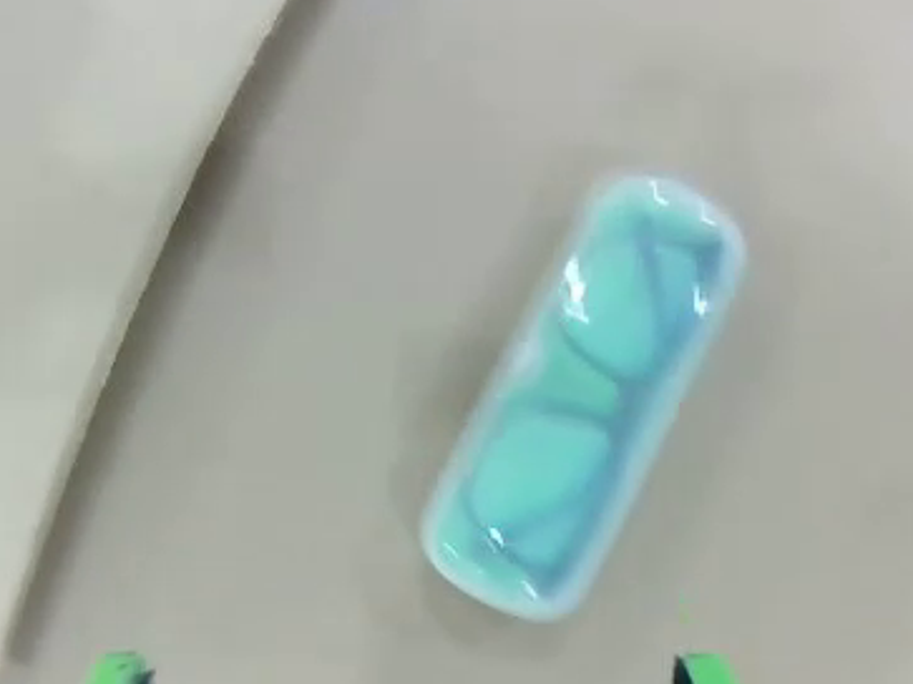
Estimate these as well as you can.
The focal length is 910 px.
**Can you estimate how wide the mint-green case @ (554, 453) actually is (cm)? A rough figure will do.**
6cm

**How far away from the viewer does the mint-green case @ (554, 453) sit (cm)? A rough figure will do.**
31cm

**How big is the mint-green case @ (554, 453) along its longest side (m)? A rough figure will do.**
0.17m

